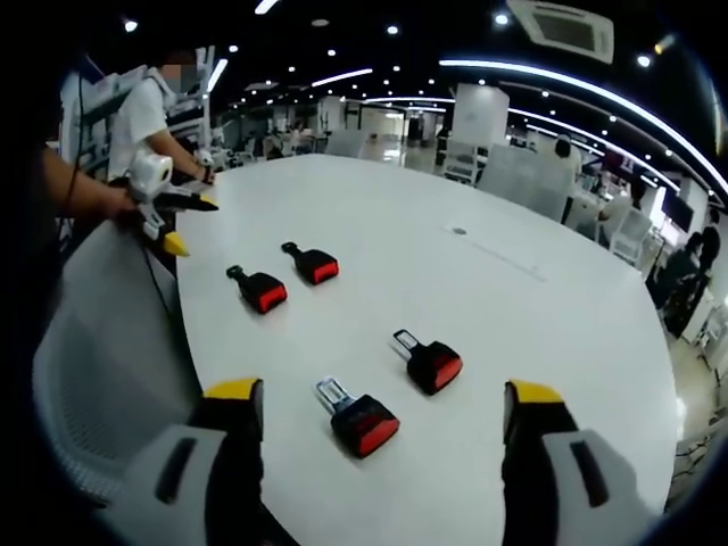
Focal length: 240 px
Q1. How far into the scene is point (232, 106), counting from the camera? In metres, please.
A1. About 4.482 metres.

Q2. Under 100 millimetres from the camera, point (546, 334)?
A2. no

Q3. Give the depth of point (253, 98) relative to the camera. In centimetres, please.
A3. Around 469.1 centimetres.

